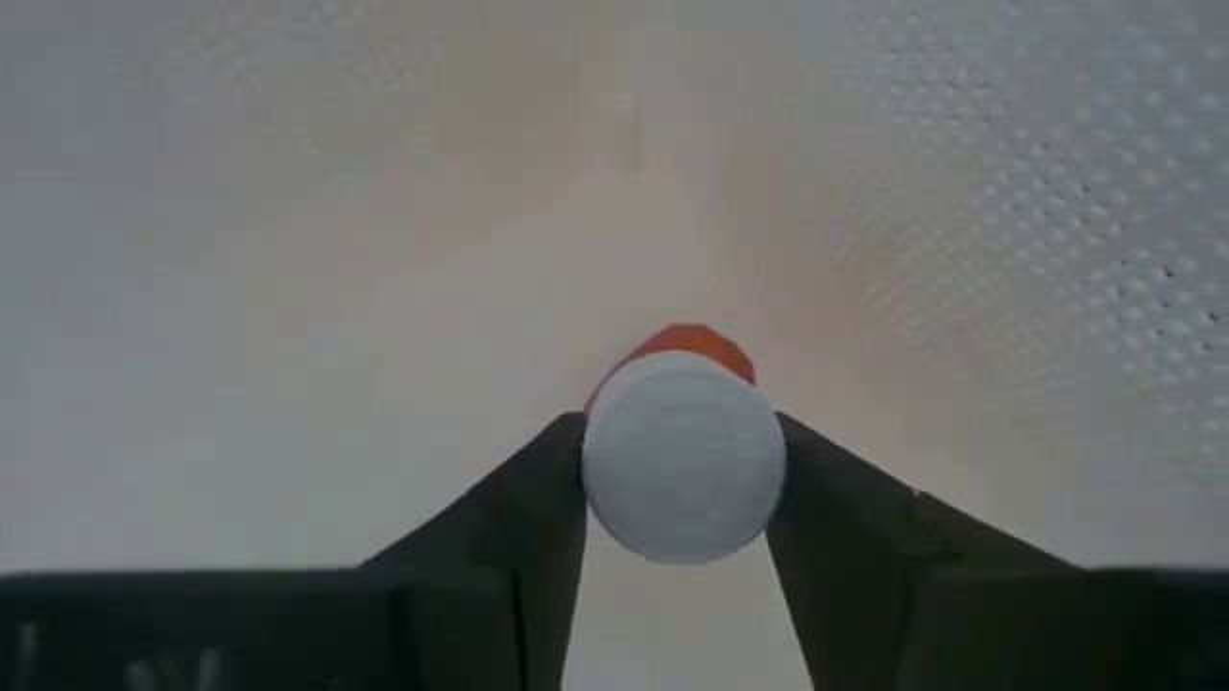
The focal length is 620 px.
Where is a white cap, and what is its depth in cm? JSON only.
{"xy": [684, 461], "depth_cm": 8.9}
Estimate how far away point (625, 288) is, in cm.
18.9
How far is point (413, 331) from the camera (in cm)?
19.1
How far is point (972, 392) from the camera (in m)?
0.188
